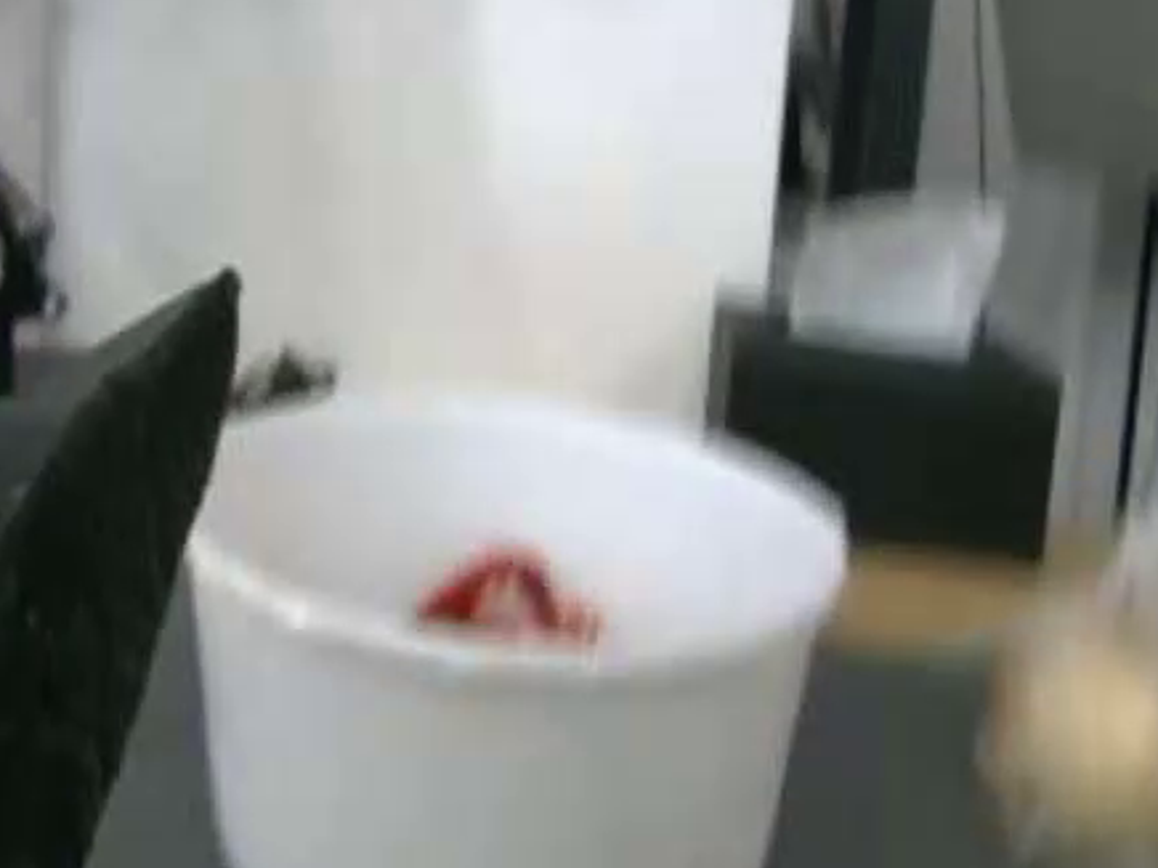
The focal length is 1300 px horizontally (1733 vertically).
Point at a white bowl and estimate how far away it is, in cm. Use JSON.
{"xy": [474, 821], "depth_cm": 35.1}
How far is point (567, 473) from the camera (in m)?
0.547
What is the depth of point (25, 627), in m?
0.088
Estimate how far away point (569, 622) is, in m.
0.522
